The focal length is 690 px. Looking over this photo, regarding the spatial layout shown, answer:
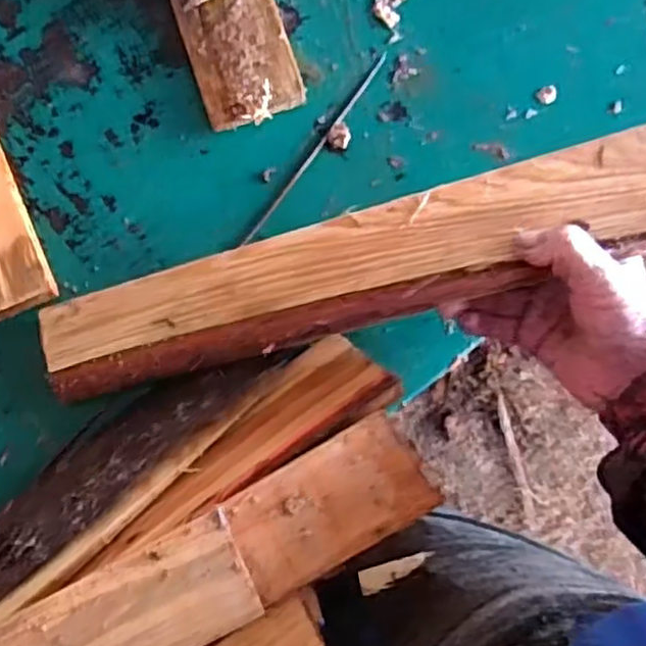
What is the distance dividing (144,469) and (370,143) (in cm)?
29.6

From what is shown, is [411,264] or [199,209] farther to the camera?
[199,209]

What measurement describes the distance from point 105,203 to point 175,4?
0.159 m

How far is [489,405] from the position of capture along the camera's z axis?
1.394 metres

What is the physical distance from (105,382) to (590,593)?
0.383m

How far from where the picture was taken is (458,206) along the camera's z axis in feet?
1.515

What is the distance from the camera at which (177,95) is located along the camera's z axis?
54.6 centimetres

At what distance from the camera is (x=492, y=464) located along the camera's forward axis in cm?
137.7

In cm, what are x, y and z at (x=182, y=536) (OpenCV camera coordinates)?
(-9.0, 13.6, 40.9)

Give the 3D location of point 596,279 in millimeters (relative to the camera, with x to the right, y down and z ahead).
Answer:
(144, -19, 424)

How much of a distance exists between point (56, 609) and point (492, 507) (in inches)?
43.14

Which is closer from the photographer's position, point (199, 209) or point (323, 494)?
point (323, 494)

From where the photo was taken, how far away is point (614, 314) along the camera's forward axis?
42.2cm

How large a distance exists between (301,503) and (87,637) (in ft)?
0.532

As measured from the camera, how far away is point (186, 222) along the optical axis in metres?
0.529

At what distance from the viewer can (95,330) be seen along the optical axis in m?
0.470

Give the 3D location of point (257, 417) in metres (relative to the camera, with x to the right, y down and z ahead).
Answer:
(-0.049, 0.069, 0.471)

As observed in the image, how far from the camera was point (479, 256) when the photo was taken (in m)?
0.454

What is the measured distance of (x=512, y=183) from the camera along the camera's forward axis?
0.465 metres

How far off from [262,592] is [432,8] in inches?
17.72
